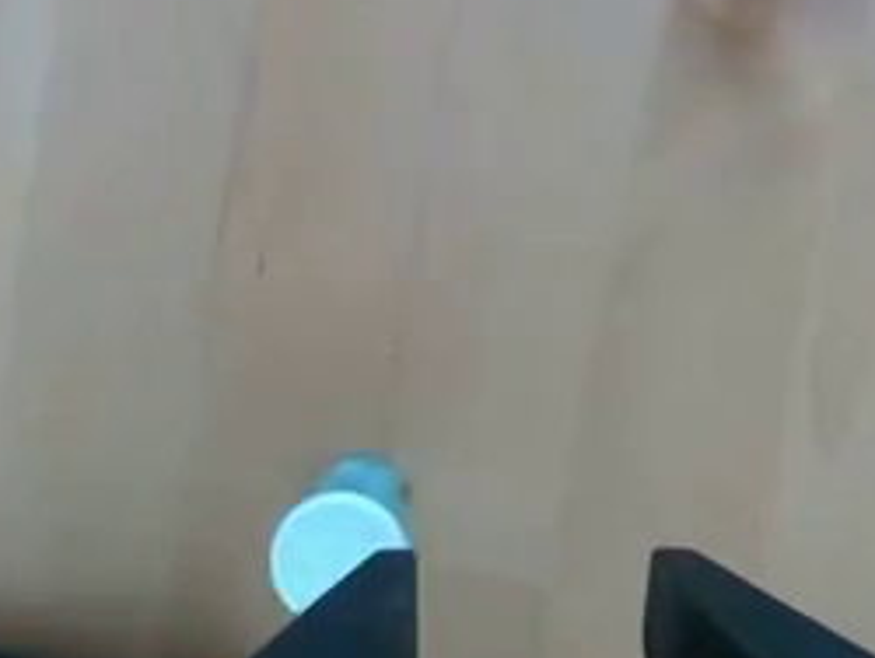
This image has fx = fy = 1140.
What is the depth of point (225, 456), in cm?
28.2
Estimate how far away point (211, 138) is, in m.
0.272
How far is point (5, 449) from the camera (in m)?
0.283
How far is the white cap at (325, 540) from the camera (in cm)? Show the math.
True size ≈ 2.6 cm
Opposite edges: (270, 575), (383, 505)
Apparent size = √((383 - 270)² + (575 - 505)²) = 133 px
Distance = focal length · true size / apparent size = 1140 · 2.6 / 133 = 22.3 cm
